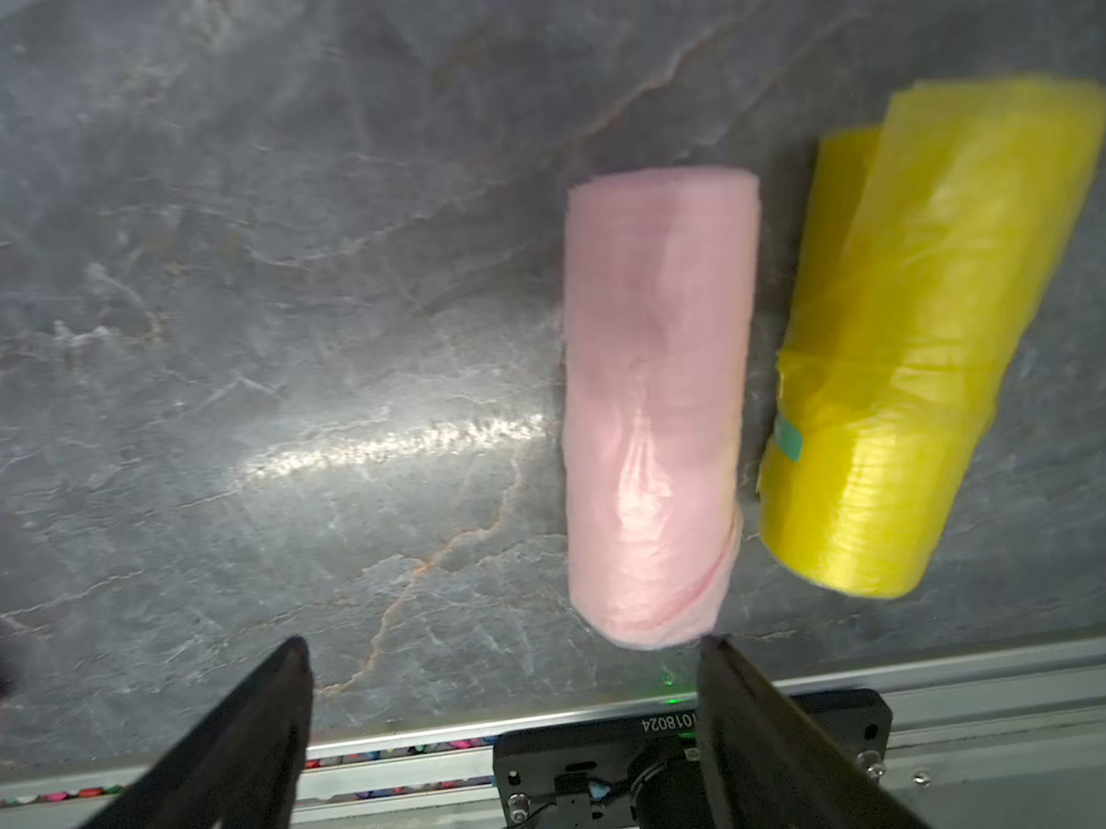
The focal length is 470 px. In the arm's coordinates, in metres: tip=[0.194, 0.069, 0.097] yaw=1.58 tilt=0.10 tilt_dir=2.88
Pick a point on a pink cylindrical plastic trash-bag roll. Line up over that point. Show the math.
Pink cylindrical plastic trash-bag roll: pixel (659, 229)
Spot straight below the gripper: (495, 456)
Error right in the picture ~ 0.038 m
Error up in the picture ~ 0.078 m
Picture right, in the arm's axes = (cos(yaw), sin(yaw)) = (cos(1.58), sin(1.58)) = (-0.009, 1.000)
Picture up, in the arm's axes = (-sin(yaw), cos(yaw)) = (-1.000, -0.009)
Move = error right * picture right + error up * picture up = 0.038 * (-0.009, 1.000) + 0.078 * (-1.000, -0.009) = (-0.078, 0.037) m
Goal = tip + move = (0.194, 0.069) + (-0.078, 0.037) = (0.116, 0.106) m
Length of the move = sqrt((-0.078)**2 + 0.037**2) = 0.086 m
Already lined up (within 0.02 m)? 0.086 >= 0.02, so no
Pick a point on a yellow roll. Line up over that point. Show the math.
Yellow roll: pixel (945, 197)
Spot straight below the gripper: (495, 456)
Error right in the picture ~ 0.100 m
Error up in the picture ~ 0.084 m
Picture right, in the arm's axes = (cos(yaw), sin(yaw)) = (cos(1.58), sin(1.58)) = (-0.009, 1.000)
Picture up, in the arm's axes = (-sin(yaw), cos(yaw)) = (-1.000, -0.009)
Move = error right * picture right + error up * picture up = 0.100 * (-0.009, 1.000) + 0.084 * (-1.000, -0.009) = (-0.085, 0.099) m
Goal = tip + move = (0.194, 0.069) + (-0.085, 0.099) = (0.109, 0.168) m
Length of the move = sqrt((-0.085)**2 + 0.099**2) = 0.130 m
Already lined up (within 0.02 m)? 0.130 >= 0.02, so no
